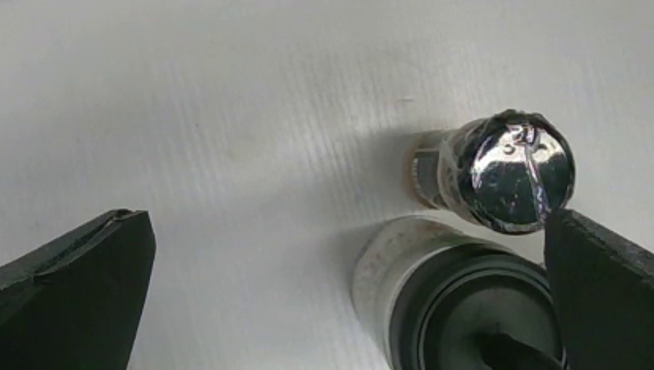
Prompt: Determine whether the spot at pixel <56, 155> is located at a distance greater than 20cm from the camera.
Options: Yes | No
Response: Yes

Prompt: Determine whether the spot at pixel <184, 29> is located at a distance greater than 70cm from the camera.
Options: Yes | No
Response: No

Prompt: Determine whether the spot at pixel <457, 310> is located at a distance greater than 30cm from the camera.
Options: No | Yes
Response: No

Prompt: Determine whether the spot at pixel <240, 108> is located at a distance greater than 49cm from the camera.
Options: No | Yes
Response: No

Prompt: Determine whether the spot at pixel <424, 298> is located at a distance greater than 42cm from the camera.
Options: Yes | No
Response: No

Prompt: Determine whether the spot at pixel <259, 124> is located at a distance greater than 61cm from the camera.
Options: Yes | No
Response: No

